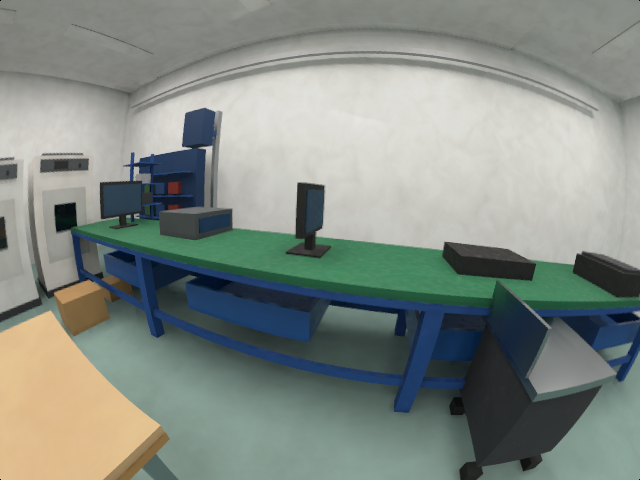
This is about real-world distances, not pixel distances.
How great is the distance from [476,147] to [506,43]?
2.010 metres

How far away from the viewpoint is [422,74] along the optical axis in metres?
2.660

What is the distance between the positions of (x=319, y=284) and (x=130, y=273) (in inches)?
81.94

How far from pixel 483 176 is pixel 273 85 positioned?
11.287ft

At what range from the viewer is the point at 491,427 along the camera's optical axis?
64.5 centimetres

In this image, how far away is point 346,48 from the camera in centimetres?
263.1

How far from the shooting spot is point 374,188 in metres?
3.183

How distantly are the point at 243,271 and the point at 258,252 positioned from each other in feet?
1.062

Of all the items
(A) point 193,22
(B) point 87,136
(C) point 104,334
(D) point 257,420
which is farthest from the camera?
(B) point 87,136

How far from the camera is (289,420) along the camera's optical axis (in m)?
1.141

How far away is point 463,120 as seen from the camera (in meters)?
2.653

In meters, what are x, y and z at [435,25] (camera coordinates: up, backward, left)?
(3.152, -2.239, -1.697)

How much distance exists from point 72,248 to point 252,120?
3395 millimetres

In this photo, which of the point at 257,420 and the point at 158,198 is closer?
the point at 257,420

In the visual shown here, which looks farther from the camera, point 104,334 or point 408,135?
point 408,135

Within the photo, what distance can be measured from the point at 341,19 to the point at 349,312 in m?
4.084

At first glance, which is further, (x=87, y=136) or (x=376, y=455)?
(x=87, y=136)

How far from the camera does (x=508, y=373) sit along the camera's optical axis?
0.695 metres

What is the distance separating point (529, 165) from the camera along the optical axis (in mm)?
2470

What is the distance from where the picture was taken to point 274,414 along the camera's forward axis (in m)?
1.176

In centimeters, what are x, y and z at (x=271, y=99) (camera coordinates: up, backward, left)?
(221.4, -330.0, 76.4)

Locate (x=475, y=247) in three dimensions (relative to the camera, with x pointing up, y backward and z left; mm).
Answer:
(-56, -1544, -1164)

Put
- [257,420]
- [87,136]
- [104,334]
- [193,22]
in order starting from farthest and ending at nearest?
[87,136] → [193,22] → [104,334] → [257,420]
